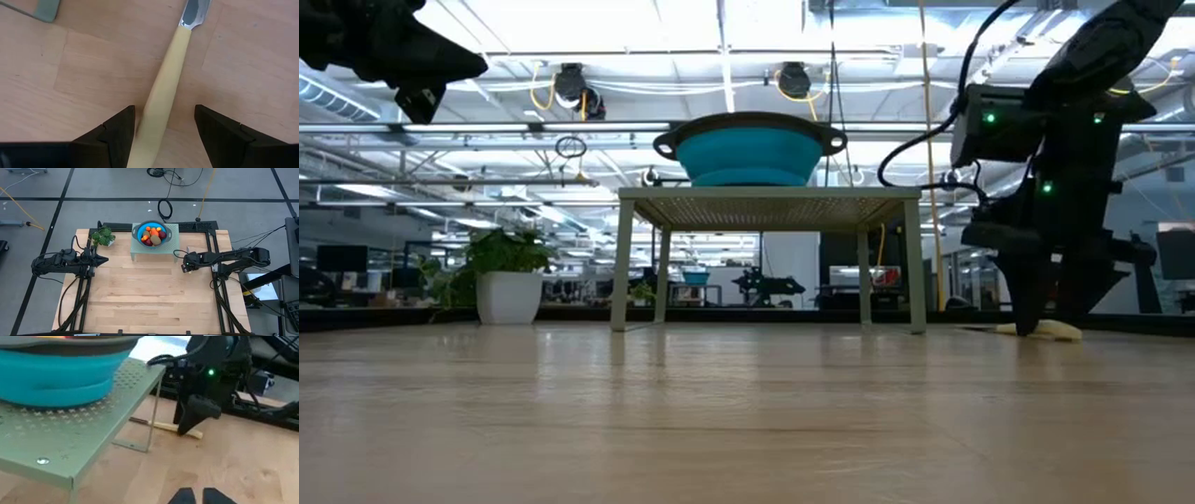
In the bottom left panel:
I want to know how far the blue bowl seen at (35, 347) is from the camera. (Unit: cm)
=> I'd say 27.0 cm.
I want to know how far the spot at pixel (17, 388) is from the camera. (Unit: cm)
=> I'd say 30.5 cm.
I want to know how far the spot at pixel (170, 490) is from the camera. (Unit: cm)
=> I'd say 50.4 cm.
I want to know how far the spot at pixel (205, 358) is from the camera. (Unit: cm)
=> I'd say 53.7 cm.
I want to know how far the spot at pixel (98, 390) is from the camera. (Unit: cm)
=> I'd say 34.5 cm.
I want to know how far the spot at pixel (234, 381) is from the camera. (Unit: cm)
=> I'd say 77.1 cm.
